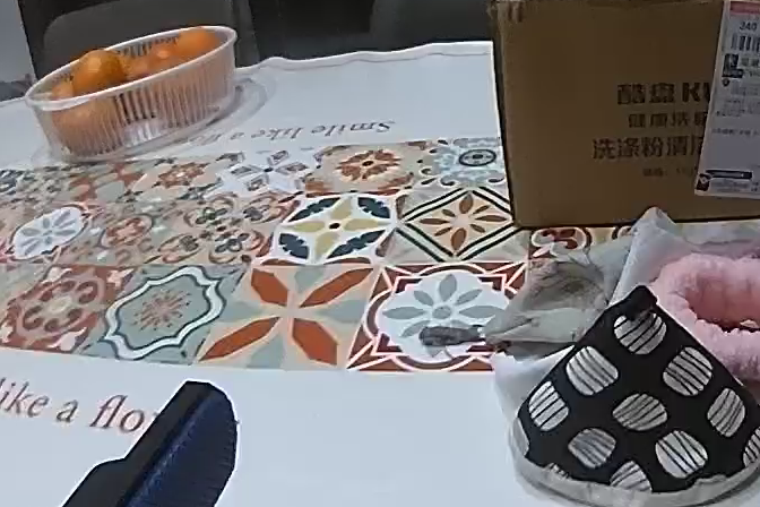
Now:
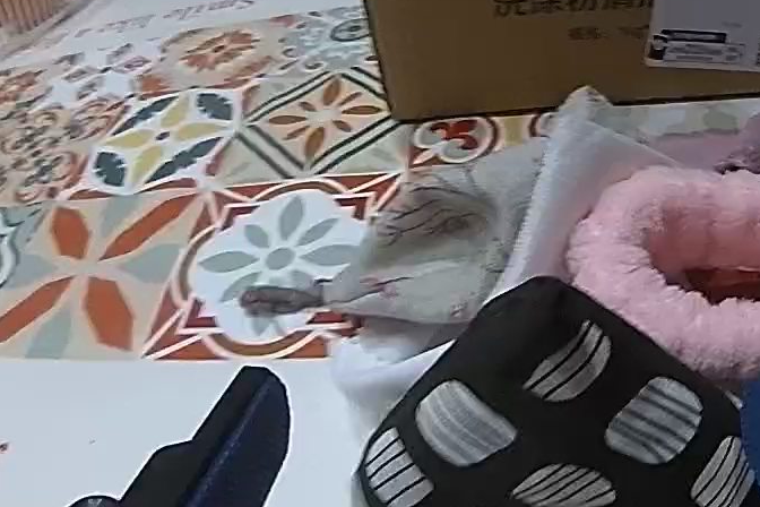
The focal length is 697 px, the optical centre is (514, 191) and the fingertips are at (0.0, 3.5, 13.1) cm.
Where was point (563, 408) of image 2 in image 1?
[642, 359]
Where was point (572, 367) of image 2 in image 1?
[648, 335]
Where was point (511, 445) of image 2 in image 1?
[615, 381]
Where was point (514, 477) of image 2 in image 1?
[614, 402]
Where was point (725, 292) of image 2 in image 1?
[733, 326]
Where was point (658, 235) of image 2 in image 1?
[694, 293]
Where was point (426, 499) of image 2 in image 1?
[564, 421]
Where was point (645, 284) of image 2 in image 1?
[685, 317]
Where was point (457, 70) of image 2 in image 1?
[565, 194]
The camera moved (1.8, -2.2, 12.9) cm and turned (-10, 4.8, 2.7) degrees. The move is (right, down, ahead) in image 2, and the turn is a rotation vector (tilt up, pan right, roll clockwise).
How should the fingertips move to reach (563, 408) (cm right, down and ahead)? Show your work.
Same point in image 1: (642, 359)
Lens distortion: small
Without the rotation = (642, 359) rotated by (10, -4.8, -2.7) degrees = (585, 228)
Shift in y = 228 - 408 = -180 px
Pixels from centre = 228 - 191 = 37 px
Depth = (focal length * move down - pixels from centre * move ahead) / shift = (697 * (-2.2) - 37 * 12.9) / (-180) = (-1533.4 - 477.3) / (-180) = -2010.7 / (-180) = 11.2 cm
Right of the camera = (x - centre x) * depth / focal length = (563 - 514) * 11.2 / 697 = 0.8 cm
Down from the camera = (y - centre y) * depth / focal length = (408 - 191) * 11.2 / 697 = 3.5 cm
From the fingertips = (right, down, depth) - fingertips = (0.8, 3.5, 11.2) - (0.0, 3.5, 13.1) = (0.8, 0.0, -1.9) cm
Between the fingers? yes
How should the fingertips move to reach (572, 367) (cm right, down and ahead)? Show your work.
Same point in image 1: (648, 335)
Lens distortion: small
Without the rotation = (648, 335) rotated by (10, -4.8, -2.7) degrees = (590, 205)
Shift in y = 205 - 367 = -162 px
Pixels from centre = 205 - 191 = 14 px
Depth = (focal length * move down - pixels from centre * move ahead) / shift = (697 * (-2.2) - 14 * 12.9) / (-162) = (-1533.4 - 180.6) / (-162) = -1714 / (-162) = 10.6 cm
Right of the camera = (x - centre x) * depth / focal length = (572 - 514) * 10.6 / 697 = 0.9 cm
Down from the camera = (y - centre y) * depth / focal length = (367 - 191) * 10.6 / 697 = 2.7 cm
From the fingertips = (right, down, depth) - fingertips = (0.9, 2.7, 10.6) - (0.0, 3.5, 13.1) = (0.9, -0.8, -2.5) cm
Between the fingers? maybe
